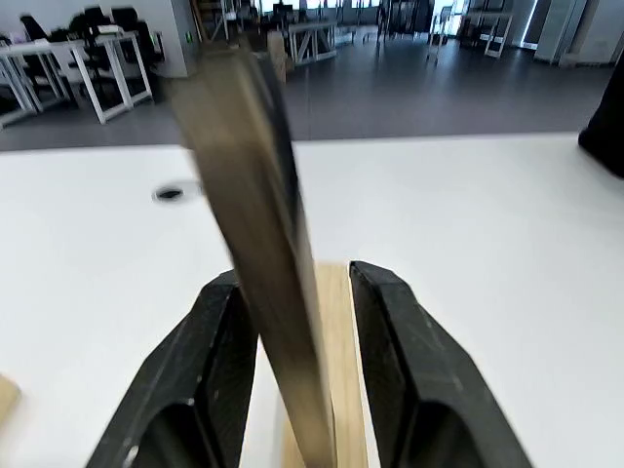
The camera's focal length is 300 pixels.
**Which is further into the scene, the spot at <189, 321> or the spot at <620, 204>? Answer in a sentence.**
The farther one is the spot at <620, 204>.

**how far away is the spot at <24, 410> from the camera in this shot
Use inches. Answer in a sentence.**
The spot at <24, 410> sits about 6.2 inches away.

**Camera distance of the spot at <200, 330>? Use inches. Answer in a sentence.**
The depth is 2.5 inches.

